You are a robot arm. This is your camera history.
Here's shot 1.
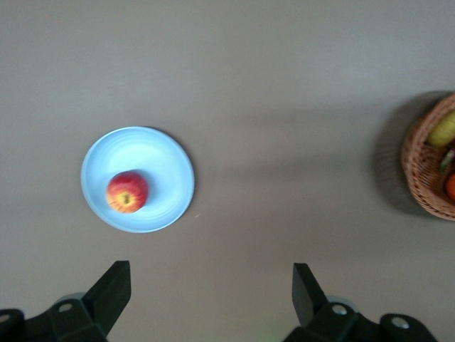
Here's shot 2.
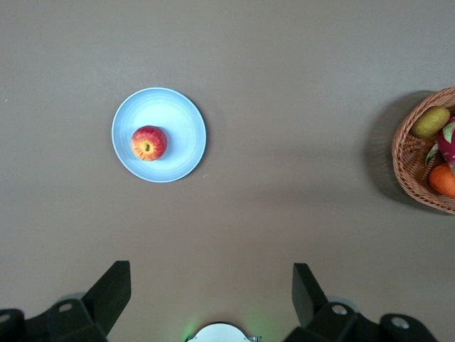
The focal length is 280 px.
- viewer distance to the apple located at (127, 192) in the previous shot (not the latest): 459 mm
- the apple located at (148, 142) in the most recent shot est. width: 68 mm
